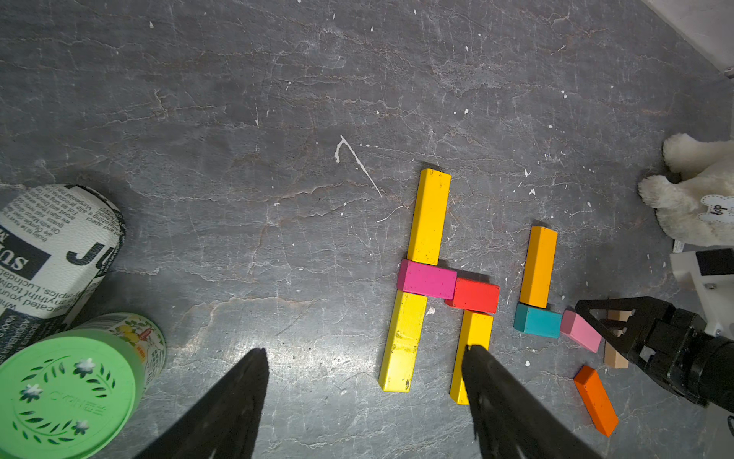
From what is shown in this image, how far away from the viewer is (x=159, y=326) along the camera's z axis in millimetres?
200

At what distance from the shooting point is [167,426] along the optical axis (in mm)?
201

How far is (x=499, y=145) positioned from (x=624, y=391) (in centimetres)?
40.0

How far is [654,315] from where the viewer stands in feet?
0.861

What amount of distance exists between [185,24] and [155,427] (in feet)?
0.988

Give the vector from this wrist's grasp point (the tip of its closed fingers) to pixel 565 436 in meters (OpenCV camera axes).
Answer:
(0.044, -0.006, -0.039)

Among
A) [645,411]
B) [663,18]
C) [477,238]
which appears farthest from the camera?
[663,18]

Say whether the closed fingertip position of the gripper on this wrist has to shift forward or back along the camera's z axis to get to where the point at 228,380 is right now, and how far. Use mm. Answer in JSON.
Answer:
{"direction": "back", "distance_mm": 19}

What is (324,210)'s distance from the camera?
9.58 inches

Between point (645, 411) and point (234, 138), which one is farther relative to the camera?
point (645, 411)

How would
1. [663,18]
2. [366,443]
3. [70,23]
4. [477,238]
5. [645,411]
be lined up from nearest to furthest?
[70,23], [366,443], [477,238], [645,411], [663,18]

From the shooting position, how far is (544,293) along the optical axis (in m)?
0.312

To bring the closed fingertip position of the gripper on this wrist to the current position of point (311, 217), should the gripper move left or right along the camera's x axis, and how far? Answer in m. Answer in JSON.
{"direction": "left", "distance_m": 0.051}

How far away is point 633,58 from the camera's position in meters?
0.403

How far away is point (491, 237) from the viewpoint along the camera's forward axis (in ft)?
1.005

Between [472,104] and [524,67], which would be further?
[524,67]

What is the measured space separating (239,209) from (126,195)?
0.260ft

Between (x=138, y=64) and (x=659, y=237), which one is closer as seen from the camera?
(x=138, y=64)

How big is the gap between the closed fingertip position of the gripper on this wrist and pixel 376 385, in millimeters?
192

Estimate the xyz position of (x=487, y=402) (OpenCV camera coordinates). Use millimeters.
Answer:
(38, 53, 80)

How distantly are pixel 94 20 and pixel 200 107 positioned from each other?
0.286 ft

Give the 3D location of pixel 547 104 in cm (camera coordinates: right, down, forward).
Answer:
(24.1, -14.3, 34.0)

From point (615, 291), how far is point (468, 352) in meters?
0.443

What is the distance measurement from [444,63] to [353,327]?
11.22 inches

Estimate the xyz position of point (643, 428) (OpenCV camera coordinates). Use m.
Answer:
(0.426, 0.301, 0.394)

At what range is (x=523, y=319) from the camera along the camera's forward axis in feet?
0.997

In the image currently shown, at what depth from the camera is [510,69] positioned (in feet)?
1.055
